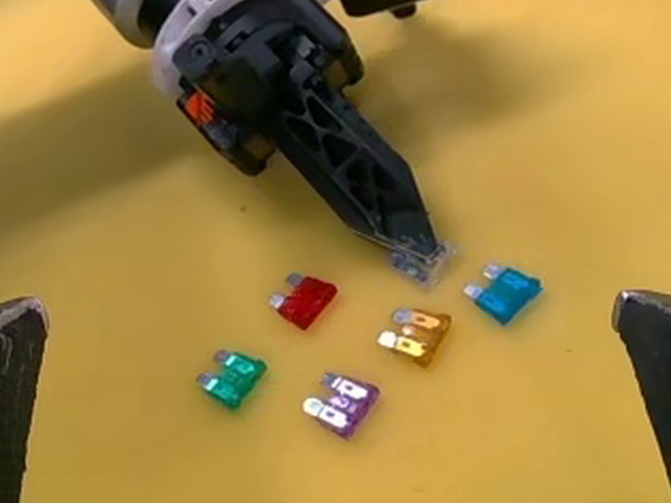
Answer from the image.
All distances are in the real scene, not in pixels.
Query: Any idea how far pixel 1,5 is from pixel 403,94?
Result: around 23.6 cm
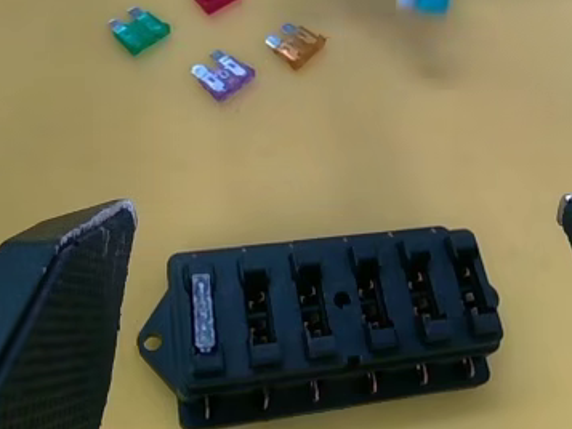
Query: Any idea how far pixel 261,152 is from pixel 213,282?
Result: around 6.5 cm
